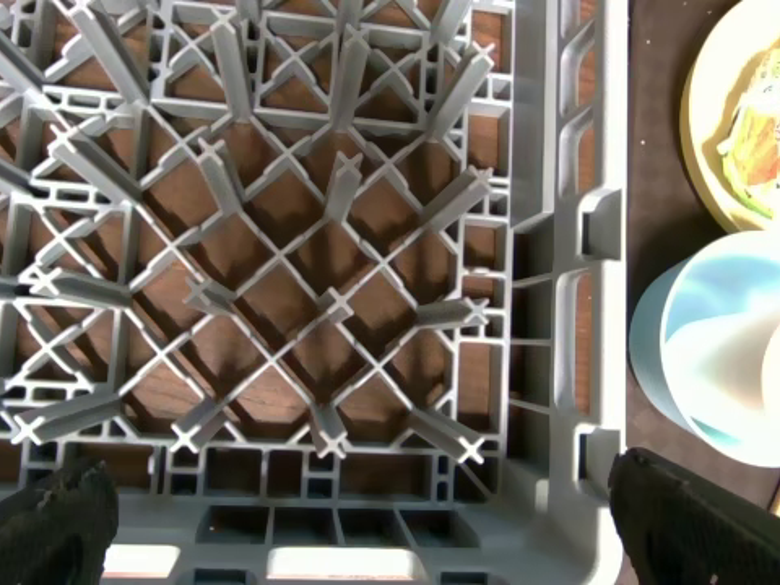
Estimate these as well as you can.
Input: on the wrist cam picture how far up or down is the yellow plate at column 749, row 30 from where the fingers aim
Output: 7.6 centimetres up.
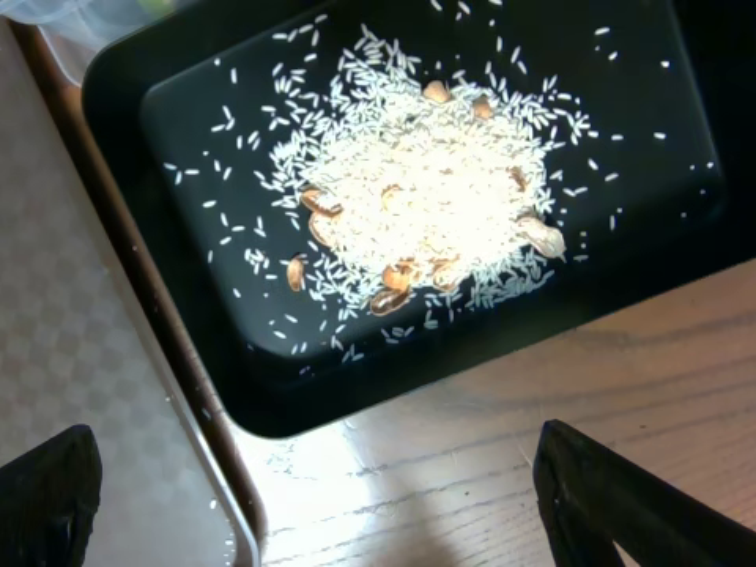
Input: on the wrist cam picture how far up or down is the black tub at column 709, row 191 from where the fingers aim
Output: 0.9 centimetres up.
